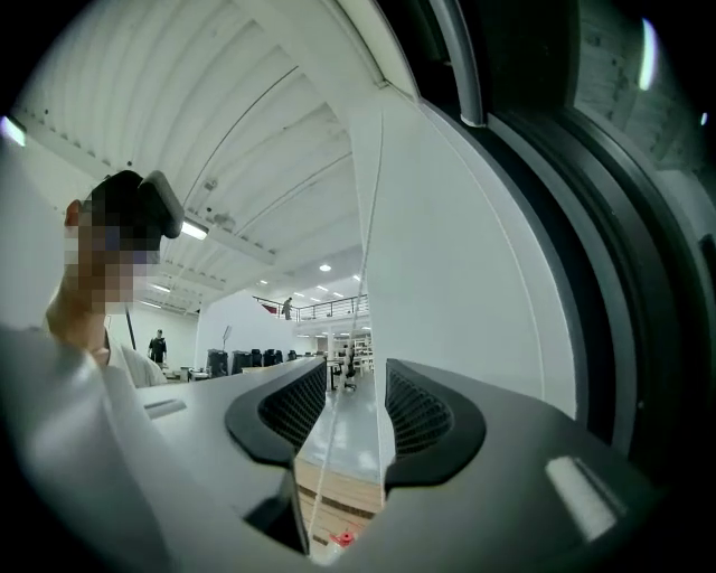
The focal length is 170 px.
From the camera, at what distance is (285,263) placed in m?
2.127

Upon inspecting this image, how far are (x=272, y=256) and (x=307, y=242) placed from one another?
2.130 ft

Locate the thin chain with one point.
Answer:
(367,247)

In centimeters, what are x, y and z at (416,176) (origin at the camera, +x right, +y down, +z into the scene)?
(9.3, -17.3, 23.4)

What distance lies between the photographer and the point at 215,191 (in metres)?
1.178

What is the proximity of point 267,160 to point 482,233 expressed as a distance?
4.989 ft

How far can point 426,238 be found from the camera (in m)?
0.204

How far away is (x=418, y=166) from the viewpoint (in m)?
0.236

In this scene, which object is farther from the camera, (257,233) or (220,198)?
(257,233)

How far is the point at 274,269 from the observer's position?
2.243 metres

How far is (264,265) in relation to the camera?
2283 millimetres

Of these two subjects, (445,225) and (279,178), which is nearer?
(445,225)

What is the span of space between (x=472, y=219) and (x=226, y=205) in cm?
202.3

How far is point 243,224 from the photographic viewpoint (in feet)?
5.414

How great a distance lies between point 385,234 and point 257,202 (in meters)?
1.710

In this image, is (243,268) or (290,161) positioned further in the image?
(243,268)

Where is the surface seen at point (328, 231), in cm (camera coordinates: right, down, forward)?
(-35.0, -62.1, 189.1)

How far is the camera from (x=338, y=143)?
3.305 feet
